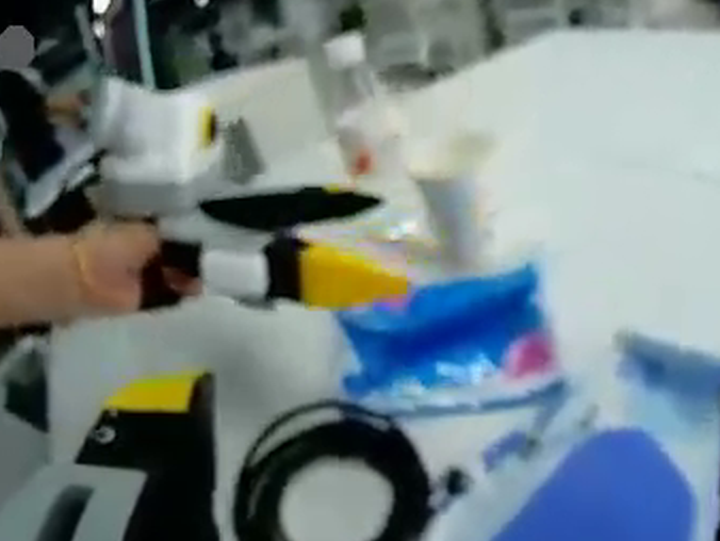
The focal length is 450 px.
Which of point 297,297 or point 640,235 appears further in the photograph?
point 640,235

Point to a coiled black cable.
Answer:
[331,490]

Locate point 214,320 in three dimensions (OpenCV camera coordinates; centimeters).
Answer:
(-13.4, 4.9, 40.0)

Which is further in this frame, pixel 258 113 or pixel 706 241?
pixel 258 113

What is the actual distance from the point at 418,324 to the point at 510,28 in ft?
9.793

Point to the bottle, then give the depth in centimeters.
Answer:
[363,116], 34.2 centimeters

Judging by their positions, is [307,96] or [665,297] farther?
[307,96]

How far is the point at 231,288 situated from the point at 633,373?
0.203 meters

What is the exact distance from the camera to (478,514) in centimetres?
18.3

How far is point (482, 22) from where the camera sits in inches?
112.23

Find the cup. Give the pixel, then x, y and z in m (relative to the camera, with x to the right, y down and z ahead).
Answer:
(452, 197), at (0.062, -0.049, 0.298)

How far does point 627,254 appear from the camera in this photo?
0.895ft

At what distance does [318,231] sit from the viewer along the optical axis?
471 mm

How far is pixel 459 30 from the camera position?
9.229 ft

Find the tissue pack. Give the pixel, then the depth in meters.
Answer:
[442,326], 0.257 meters

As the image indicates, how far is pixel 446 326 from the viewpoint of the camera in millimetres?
257

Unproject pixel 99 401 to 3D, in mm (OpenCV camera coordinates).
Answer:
(-243, 129, 355)

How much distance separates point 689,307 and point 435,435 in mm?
164

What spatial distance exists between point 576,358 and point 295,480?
17.0 centimetres

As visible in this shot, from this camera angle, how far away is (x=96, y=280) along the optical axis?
0.228 m

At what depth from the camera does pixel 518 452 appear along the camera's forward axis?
0.196 metres
